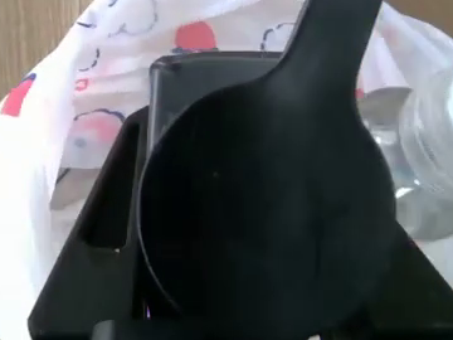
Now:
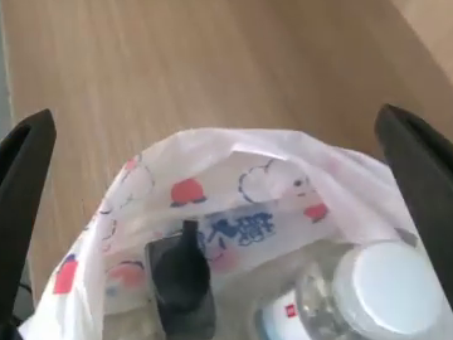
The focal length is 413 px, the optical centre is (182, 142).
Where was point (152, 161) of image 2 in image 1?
out of view
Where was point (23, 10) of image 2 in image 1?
out of view
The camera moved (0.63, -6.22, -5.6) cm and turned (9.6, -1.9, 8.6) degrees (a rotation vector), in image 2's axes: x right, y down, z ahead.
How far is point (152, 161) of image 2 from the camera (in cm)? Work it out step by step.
Same point in image 1: out of view, so can't triangulate
Estimated depth: about 30.6 cm
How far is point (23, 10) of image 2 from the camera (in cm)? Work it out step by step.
Same point in image 1: out of view, so can't triangulate
Estimated depth: about 46.5 cm
